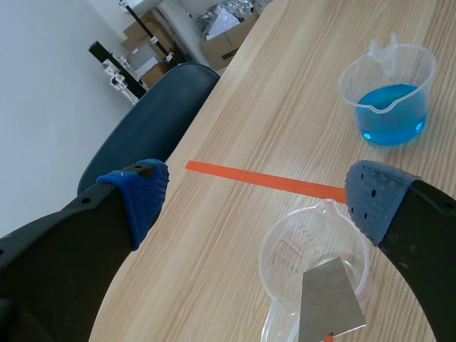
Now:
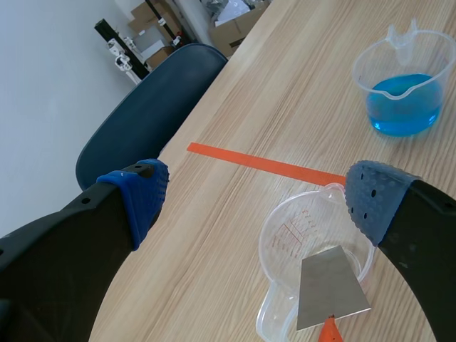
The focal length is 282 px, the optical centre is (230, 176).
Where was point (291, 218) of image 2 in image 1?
[289, 233]
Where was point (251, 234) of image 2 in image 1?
[252, 249]
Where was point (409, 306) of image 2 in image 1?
[409, 314]
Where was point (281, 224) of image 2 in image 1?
[279, 240]
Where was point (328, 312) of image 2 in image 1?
[327, 328]
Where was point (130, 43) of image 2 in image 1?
[124, 62]
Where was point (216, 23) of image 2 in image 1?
[208, 37]
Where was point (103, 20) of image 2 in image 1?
[97, 42]
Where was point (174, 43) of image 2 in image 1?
[168, 59]
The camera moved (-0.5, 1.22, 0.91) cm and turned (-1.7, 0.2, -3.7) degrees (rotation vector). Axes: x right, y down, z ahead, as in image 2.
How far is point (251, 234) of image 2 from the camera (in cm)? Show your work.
Match in image 1: (252, 249)
Lens distortion: small
With the camera's turn undone = (252, 249) rotated by (1.7, -0.2, 3.7) degrees = (246, 241)
Parallax in y = 241 − 234 = 7 px, too small to triangulate
Depth by eye ≈ 36.0 cm
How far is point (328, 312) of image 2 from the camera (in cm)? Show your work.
Match in image 1: (327, 328)
Lens distortion: small
With the camera's turn undone = (327, 328) rotated by (1.7, -0.2, 3.7) degrees = (315, 323)
Parallax in x = 315 − 328 = -13 px
Pixels from centre = 315 − 230 = 85 px
Depth = (focal length × move right − pixels from centre × move ahead) / parallax = (282 × (-0.5) − 85 × 0.91) / (-13) = (-141 − 77.35) / (-13) = -218.35 / (-13) = 16.8 cm
